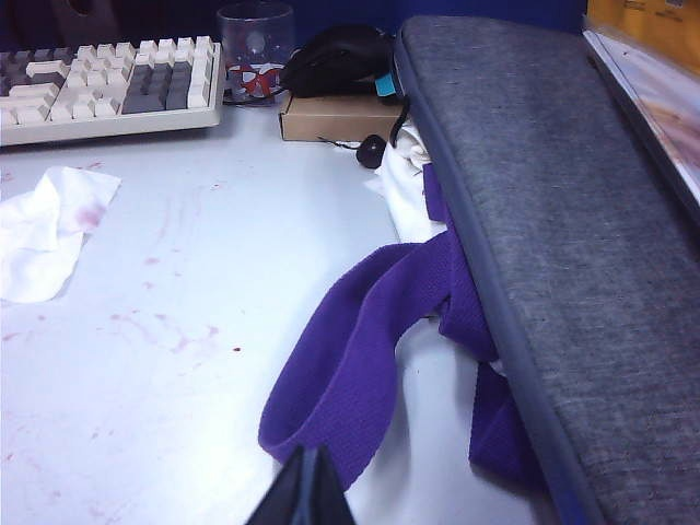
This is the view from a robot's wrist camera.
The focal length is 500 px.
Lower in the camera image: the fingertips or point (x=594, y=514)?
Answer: In the camera image, point (x=594, y=514) appears lower than the fingertips.
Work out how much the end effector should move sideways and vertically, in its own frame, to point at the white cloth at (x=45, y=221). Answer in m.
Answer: It's 0.230 metres to the left and 0.089 metres down.
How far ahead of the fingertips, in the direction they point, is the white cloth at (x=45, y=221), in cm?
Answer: 26.8 centimetres from the fingertips.
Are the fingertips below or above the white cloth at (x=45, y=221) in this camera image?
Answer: The fingertips appear below the white cloth at (x=45, y=221) in the camera image.
